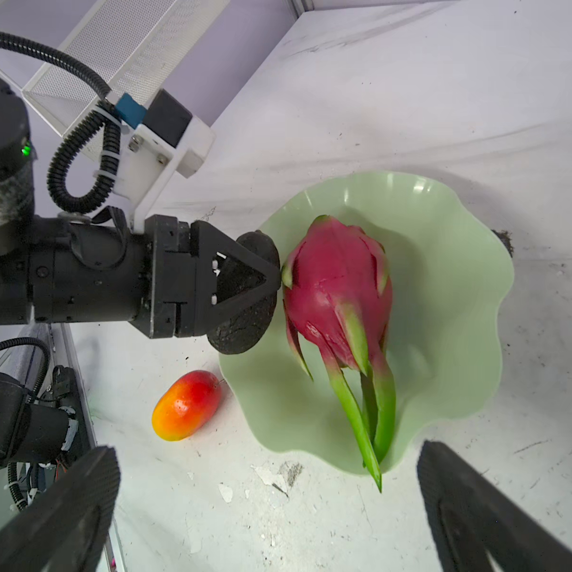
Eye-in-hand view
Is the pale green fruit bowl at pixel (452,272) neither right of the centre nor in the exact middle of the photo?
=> no
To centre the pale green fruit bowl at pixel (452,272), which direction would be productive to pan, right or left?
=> right
